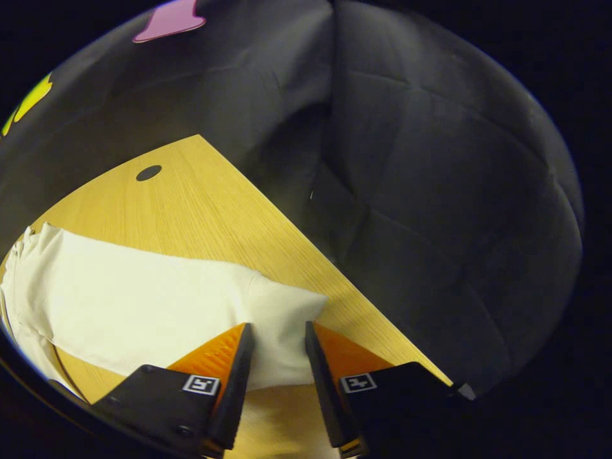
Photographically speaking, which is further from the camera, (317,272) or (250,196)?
(250,196)

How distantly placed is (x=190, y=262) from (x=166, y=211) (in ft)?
0.33

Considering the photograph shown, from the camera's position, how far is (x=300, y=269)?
0.545 feet

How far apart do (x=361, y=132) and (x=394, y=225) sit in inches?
10.13

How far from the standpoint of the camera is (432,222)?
0.39 meters

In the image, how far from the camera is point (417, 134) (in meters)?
0.33

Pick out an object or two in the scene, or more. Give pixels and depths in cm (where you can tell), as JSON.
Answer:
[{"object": "table", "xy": [201, 192], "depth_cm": 22.8}, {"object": "sleeve cuff", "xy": [287, 319]}]

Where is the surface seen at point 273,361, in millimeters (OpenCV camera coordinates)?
(-17, 93, 102)

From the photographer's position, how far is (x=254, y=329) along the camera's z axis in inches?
4.58

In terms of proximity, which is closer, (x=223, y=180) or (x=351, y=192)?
(x=223, y=180)

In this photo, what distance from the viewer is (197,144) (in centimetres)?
34.0

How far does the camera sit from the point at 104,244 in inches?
6.08

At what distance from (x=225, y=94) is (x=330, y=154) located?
13.11 inches

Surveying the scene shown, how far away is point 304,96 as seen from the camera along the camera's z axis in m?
0.44

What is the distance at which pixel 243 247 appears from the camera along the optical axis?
177 mm

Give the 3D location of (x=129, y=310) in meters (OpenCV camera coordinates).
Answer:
(-0.145, 0.078, 0.110)

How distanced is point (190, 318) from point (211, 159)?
0.28 m
